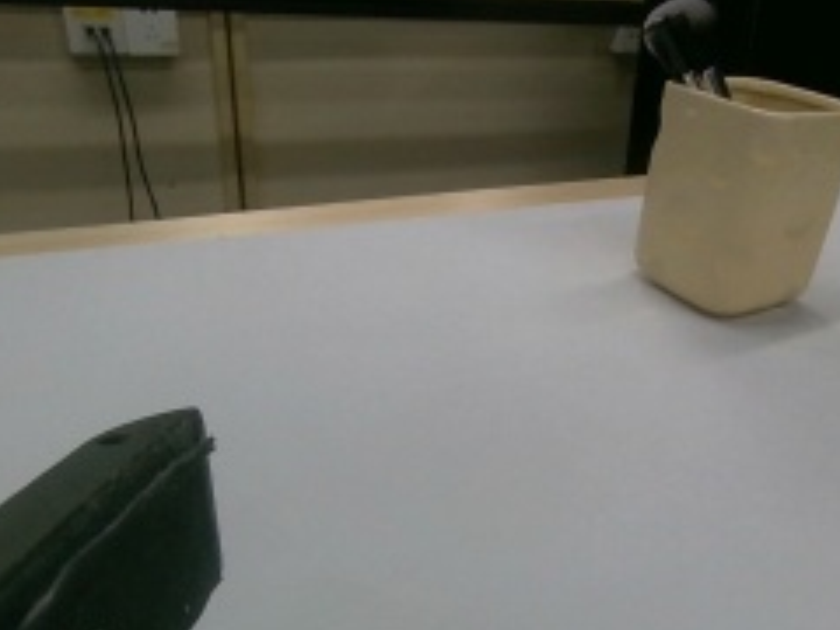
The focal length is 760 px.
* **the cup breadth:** 9.8 cm
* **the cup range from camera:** 35.8 cm
